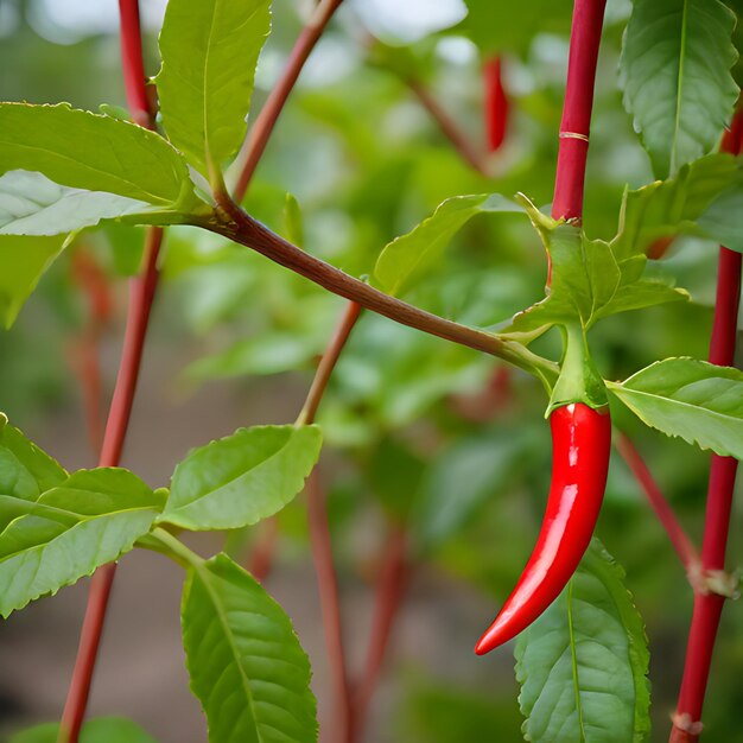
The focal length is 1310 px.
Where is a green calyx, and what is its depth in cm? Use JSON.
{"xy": [577, 374], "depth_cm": 29.5}
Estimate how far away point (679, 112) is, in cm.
32.5
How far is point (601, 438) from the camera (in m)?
0.294
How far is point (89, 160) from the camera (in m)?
0.290
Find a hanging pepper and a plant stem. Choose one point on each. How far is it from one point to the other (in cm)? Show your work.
Hanging pepper: at (565, 494), depth ≈ 29.5 cm
Plant stem: at (717, 500), depth ≈ 36.1 cm
Offset in the image plane ≈ 5.2 cm
Depth offset = 36.1 - 29.5 = 6.6 cm
Straight-line distance = √(offset in the image plane² + depth offset²) = √(5.2² + 6.6²) = 8.4 cm
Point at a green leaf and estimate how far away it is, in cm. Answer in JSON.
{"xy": [590, 278], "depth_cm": 29.8}
